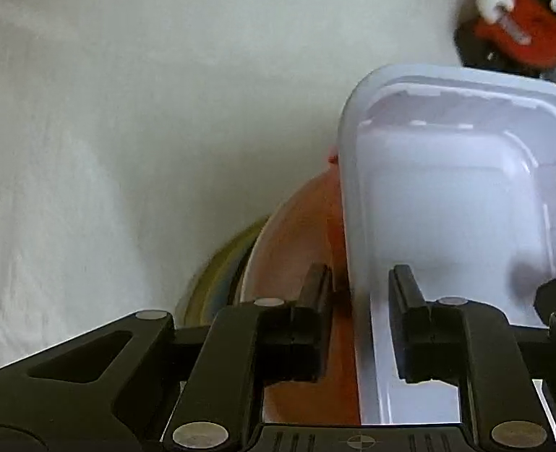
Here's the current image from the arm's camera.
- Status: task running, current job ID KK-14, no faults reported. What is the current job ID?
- The job ID is KK-14.
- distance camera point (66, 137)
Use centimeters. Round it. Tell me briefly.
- Maybe 32 cm.
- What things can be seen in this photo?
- A white rectangular tray, a round pinkish-orange dish, a greenish round dish, a red and black object, and a black gripper are in view on a pale surface.
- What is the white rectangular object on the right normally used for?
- It is normally used for holding or carrying items.
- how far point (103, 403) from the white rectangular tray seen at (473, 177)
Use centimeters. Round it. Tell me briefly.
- About 16 cm apart.
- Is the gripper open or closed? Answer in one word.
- Open
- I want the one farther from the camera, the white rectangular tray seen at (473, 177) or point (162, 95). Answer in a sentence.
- Point (162, 95) is the farther one.
